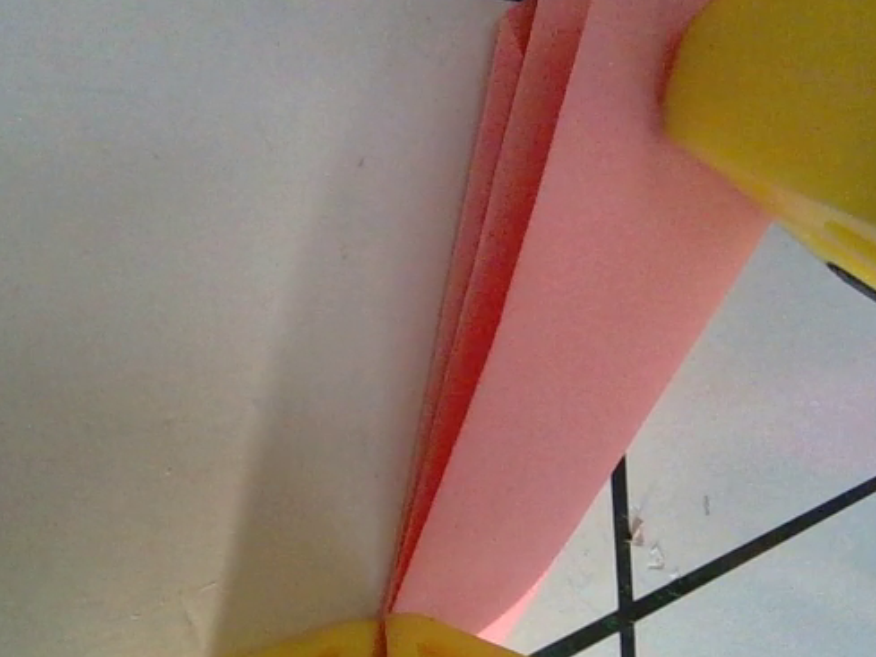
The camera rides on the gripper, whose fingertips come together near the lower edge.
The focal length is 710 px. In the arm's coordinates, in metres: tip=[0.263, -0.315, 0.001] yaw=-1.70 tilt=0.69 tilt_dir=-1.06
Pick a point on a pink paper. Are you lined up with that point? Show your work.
Pink paper: at (638, 237)
Going straight down, the gripper lands at: (372, 646)
Error right in the image ≈ 0.043 m
Error up in the image ≈ 0.056 m
Image right, in the arm's axes = (cos(yaw), sin(yaw)) = (cos(-1.70), sin(-1.70)) = (-0.129, -0.992)
Image up, in the arm's axes = (-sin(yaw), cos(yaw)) = (0.992, -0.129)
Move = error right × image right + error up × image up = 0.043 × (-0.129, -0.992) + 0.056 × (0.992, -0.129) = (0.050, -0.050) m
New position = tip + move = (0.263, -0.315) + (0.050, -0.050) = (0.313, -0.365) m
Length of the move = √(0.050² + (-0.050)²) = 0.071 m
Lined up (within 0.02 m)? 0.071 ≥ 0.02, so no
